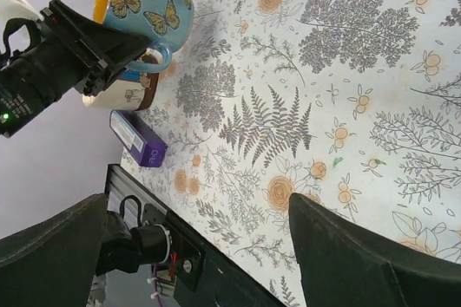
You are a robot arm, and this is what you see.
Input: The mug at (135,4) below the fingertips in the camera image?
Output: no
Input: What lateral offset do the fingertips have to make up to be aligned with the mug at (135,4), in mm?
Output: 78mm to the left
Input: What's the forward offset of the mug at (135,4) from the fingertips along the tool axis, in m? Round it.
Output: roughly 0.32m
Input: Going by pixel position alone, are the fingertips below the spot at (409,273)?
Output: no
